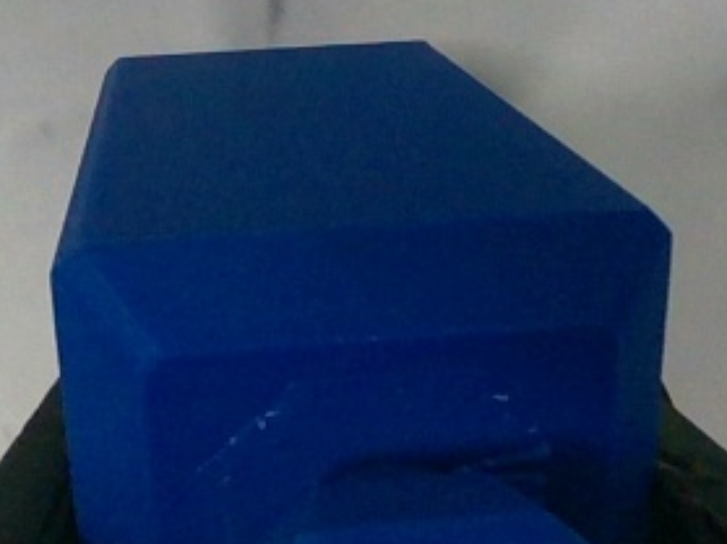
distance camera the point at 121,396

7.1 cm

distance camera the point at 42,81

16.2 cm

distance camera the point at 27,347

17.7 cm

